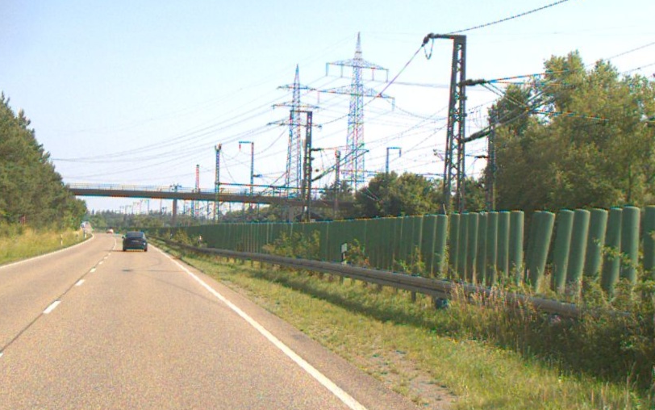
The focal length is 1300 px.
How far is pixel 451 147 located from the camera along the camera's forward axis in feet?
172

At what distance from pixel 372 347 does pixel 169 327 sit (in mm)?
3892

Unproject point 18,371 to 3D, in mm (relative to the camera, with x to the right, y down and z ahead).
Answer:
(-3340, 1724, 13859)

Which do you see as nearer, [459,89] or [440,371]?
[440,371]

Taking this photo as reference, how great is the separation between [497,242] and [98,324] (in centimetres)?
686

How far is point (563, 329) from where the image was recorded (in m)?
17.1

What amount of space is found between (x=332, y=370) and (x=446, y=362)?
186 cm

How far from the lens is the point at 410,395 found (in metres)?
12.8

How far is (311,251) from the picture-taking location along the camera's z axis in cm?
4266

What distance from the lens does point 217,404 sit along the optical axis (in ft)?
38.0

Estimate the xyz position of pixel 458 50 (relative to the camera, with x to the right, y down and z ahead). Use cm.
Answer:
(517, -587, 5296)

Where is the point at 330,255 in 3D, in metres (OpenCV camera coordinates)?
(0.06, 1.50, 40.93)

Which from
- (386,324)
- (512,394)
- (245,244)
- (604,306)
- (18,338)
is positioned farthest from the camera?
(245,244)

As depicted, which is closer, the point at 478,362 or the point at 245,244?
the point at 478,362

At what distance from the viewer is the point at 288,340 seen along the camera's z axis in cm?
1859

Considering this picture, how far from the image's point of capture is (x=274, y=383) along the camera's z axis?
13.3 meters

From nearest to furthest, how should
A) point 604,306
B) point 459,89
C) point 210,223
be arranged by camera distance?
1. point 604,306
2. point 459,89
3. point 210,223

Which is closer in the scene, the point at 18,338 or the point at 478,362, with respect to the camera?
the point at 478,362

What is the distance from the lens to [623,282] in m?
15.2

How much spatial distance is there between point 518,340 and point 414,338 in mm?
2223

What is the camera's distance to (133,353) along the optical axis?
16.3 meters

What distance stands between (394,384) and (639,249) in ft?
14.8

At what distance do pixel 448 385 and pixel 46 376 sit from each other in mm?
4259
